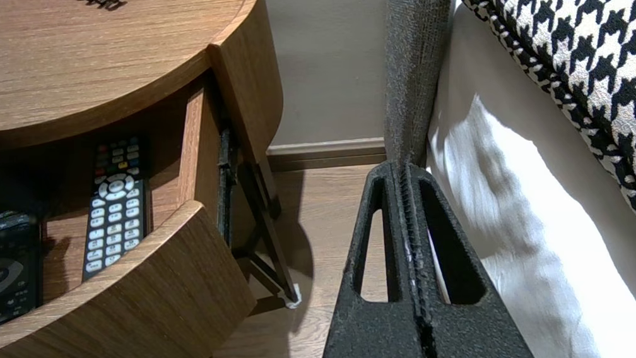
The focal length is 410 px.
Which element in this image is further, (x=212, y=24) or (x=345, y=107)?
(x=345, y=107)

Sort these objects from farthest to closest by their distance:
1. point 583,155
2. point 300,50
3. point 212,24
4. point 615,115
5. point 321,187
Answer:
1. point 321,187
2. point 300,50
3. point 212,24
4. point 583,155
5. point 615,115

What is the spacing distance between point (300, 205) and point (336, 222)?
10.3cm

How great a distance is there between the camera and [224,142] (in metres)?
0.40

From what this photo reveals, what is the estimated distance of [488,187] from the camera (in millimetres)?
343

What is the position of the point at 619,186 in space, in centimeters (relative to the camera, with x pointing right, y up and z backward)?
(17.8, -0.4, -22.3)

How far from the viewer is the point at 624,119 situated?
0.20m

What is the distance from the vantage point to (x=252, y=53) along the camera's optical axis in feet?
1.35

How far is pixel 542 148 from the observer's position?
28.1cm

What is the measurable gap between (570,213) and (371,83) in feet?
2.11

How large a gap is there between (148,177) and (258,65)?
15.5cm

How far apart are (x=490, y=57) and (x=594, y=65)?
0.422ft

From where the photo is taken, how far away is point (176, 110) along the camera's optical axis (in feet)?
1.26

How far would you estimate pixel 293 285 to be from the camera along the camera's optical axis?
31.80 inches

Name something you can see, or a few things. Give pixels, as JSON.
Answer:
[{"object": "white-buttoned remote", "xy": [116, 210]}, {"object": "dark remote", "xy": [2, 270]}]

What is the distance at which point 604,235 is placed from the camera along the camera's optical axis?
228mm

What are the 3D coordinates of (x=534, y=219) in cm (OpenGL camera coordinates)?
(15.6, -2.9, -27.8)

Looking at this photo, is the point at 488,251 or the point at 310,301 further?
the point at 310,301
